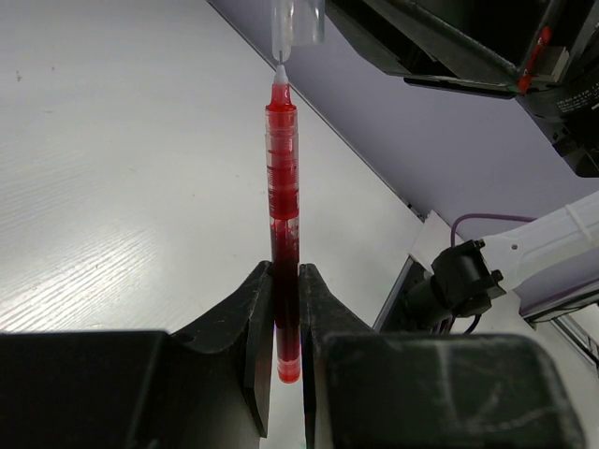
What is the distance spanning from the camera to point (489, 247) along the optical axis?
45.5 centimetres

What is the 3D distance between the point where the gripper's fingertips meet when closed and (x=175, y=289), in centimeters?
25.9

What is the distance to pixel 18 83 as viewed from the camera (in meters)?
0.398

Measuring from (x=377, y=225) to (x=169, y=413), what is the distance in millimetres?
629

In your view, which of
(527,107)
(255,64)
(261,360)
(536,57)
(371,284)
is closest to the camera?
(261,360)

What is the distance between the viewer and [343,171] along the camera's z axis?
2.238 ft

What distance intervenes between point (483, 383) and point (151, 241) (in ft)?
1.300

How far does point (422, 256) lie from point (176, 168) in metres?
0.448

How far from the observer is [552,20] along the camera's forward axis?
11.4 cm

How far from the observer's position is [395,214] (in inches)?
27.68

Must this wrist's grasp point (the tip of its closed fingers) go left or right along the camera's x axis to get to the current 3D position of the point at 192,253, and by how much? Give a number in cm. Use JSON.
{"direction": "left", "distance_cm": 11.6}

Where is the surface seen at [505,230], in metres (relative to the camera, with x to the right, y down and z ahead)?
(0.412, 0.001, 0.736)

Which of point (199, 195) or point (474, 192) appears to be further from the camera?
point (474, 192)

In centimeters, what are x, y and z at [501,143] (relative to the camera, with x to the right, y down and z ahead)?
(36.7, -15.9, 67.1)

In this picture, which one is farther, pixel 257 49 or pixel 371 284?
pixel 257 49

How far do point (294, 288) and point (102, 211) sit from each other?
1.048ft

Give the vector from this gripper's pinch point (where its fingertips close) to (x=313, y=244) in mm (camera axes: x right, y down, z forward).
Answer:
(21, 5, 376)

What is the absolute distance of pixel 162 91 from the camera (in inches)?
20.60

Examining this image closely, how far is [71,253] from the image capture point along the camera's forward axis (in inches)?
13.15

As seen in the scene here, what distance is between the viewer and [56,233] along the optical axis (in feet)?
1.103

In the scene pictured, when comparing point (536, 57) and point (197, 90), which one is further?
point (197, 90)

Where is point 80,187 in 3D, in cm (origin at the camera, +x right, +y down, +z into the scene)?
(-22.9, -4.4, 37.4)

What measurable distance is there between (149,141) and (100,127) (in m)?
0.055

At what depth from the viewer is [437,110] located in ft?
2.288

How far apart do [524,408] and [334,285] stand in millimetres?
480

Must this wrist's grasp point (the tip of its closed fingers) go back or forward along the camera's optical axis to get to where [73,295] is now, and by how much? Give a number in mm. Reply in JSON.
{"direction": "forward", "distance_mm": 167}

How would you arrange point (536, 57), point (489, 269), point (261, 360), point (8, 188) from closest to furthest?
1. point (261, 360)
2. point (536, 57)
3. point (8, 188)
4. point (489, 269)
